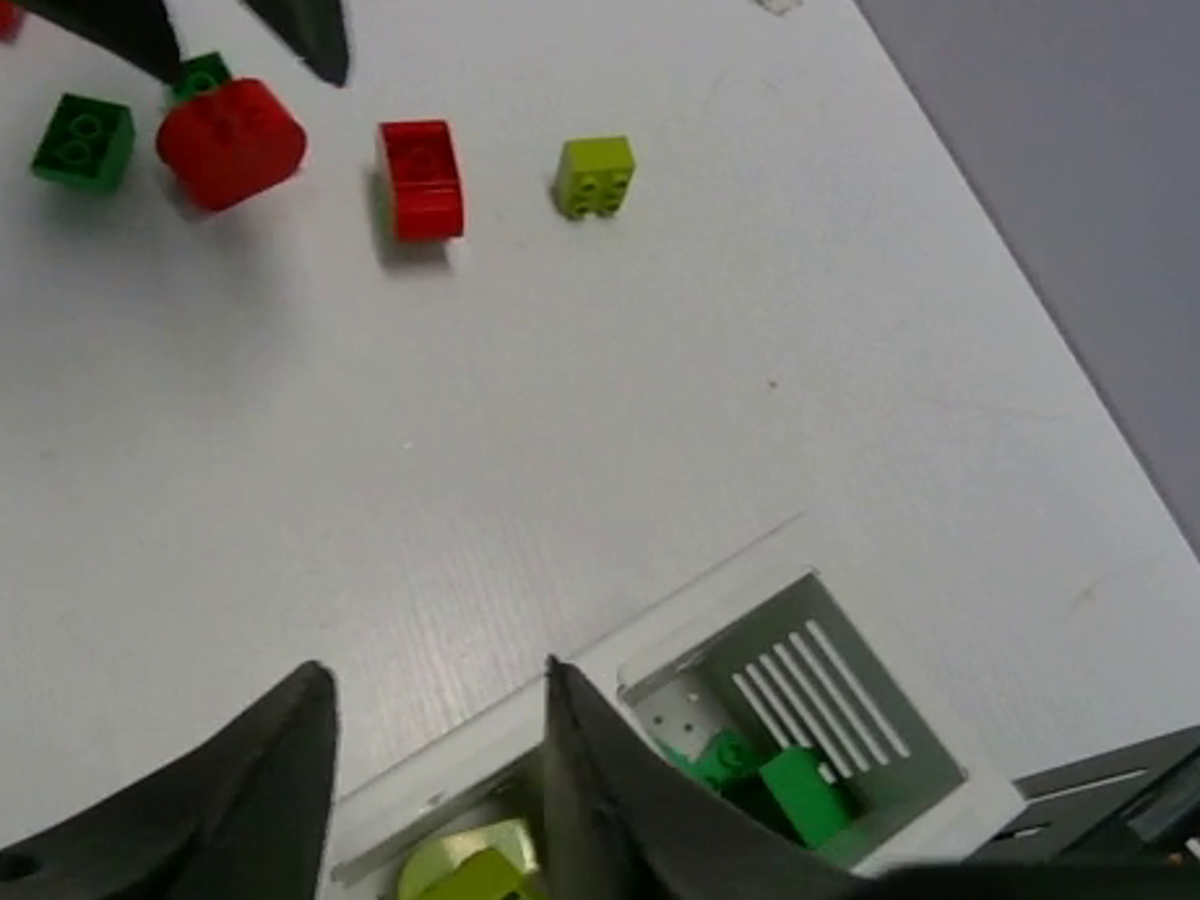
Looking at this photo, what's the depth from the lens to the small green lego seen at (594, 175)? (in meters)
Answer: 0.489 meters
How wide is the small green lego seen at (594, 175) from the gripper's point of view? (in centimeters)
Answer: 3.5 centimeters
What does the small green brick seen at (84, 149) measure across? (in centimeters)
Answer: 3.9 centimeters
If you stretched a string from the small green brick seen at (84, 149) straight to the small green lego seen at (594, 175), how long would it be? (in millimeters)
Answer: 239 millimeters
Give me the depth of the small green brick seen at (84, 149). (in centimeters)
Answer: 46.6 centimeters
